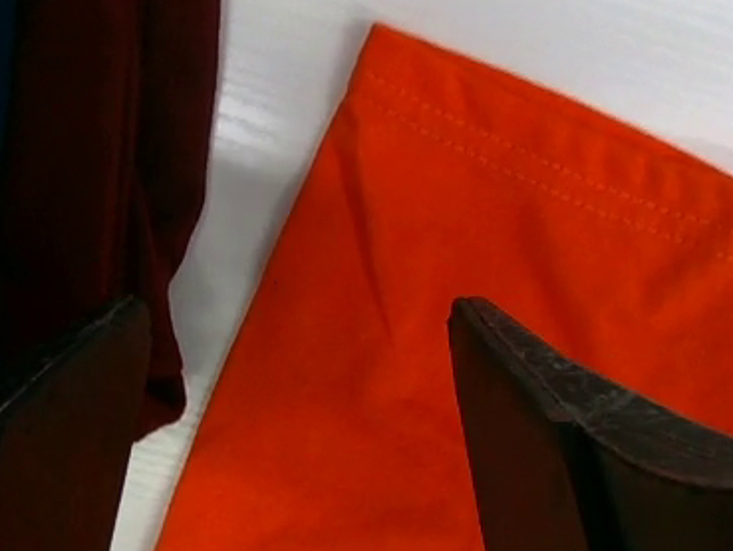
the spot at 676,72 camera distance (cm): 20.7
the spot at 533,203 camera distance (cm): 21.1
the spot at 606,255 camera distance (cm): 21.5
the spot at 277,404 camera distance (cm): 21.7
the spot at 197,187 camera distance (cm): 19.8
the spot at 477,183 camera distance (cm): 20.9
